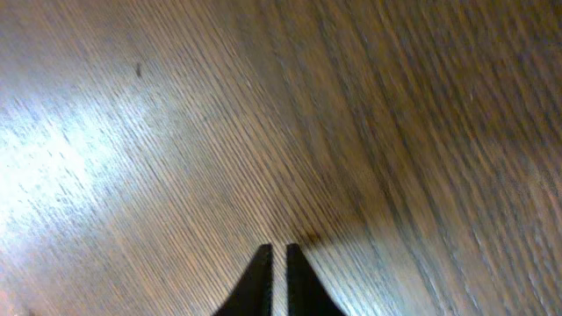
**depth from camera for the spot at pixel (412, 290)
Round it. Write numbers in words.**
nine centimetres

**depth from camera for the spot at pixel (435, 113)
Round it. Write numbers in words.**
eight centimetres

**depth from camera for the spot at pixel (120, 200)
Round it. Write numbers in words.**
thirteen centimetres

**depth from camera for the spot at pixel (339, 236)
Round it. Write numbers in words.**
ten centimetres

